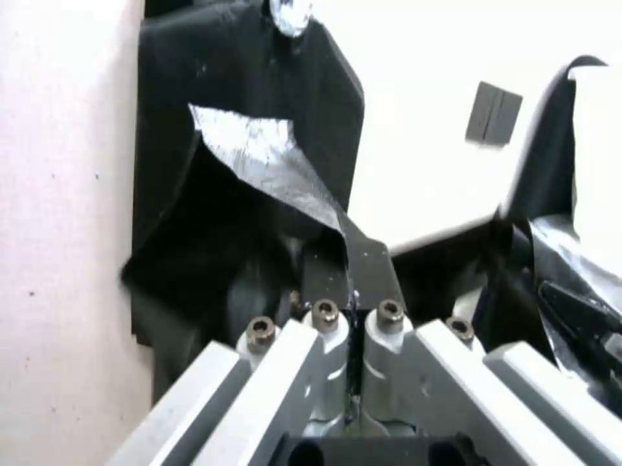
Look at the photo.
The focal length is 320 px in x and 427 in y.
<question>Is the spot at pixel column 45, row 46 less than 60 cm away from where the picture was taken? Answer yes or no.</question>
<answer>yes</answer>
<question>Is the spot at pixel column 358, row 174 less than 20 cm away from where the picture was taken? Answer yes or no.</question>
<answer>no</answer>
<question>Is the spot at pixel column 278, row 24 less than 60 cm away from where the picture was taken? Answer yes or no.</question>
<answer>yes</answer>
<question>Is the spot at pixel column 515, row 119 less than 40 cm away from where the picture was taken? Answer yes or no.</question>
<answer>no</answer>
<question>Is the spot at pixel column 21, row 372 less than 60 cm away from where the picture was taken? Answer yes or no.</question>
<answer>yes</answer>
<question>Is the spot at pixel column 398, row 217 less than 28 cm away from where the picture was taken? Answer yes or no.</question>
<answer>no</answer>
